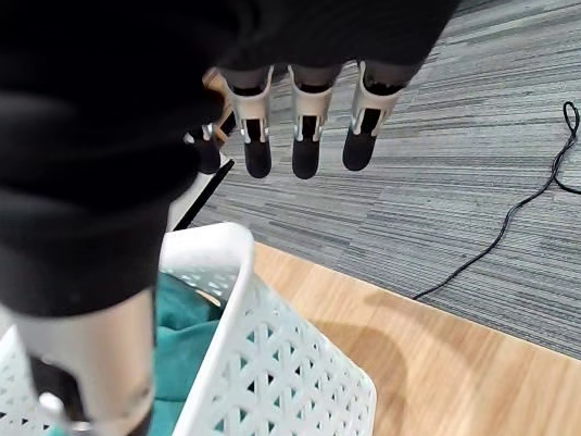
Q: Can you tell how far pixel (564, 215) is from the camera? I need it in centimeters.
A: Looks like 80.0 centimeters.
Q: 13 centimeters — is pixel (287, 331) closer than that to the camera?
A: no
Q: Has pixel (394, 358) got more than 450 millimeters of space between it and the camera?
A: no
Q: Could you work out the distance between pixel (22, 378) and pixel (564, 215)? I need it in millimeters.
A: Roughly 1024 millimeters.
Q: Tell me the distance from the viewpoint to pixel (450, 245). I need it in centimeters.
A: It's 93.2 centimeters away.
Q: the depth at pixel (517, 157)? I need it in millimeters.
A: Looks like 956 millimeters.
